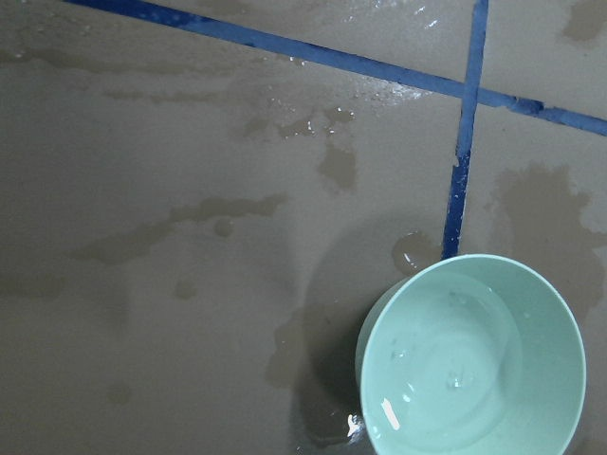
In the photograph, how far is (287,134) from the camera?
0.243m

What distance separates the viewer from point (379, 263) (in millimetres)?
251

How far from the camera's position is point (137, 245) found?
0.226 m

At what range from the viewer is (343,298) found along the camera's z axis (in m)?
0.246

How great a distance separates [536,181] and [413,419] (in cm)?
16.1

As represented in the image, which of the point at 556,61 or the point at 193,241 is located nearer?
the point at 193,241

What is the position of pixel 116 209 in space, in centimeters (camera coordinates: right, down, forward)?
(-9.5, -1.1, 22.4)

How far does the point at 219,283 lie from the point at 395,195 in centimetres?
11.0

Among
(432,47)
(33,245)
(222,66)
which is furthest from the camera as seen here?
(432,47)

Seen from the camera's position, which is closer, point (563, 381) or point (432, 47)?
point (563, 381)

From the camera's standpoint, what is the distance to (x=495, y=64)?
270mm

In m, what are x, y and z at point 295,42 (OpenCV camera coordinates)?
(-0.005, -0.105, 0.246)

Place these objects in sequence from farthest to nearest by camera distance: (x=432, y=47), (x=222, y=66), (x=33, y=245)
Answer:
(x=432, y=47), (x=222, y=66), (x=33, y=245)

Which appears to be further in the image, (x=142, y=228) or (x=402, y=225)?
(x=402, y=225)

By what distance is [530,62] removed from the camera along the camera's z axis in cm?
27.5

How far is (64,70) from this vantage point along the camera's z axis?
222 millimetres

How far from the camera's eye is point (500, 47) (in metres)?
0.271

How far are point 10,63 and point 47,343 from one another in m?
0.140

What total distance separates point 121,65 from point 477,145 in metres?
0.205

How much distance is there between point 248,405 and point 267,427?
0.62 inches

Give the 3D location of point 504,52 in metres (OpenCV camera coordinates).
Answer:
(0.123, -0.110, 0.272)

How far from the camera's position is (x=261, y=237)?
23.8 centimetres

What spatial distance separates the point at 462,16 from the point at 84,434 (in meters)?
0.312
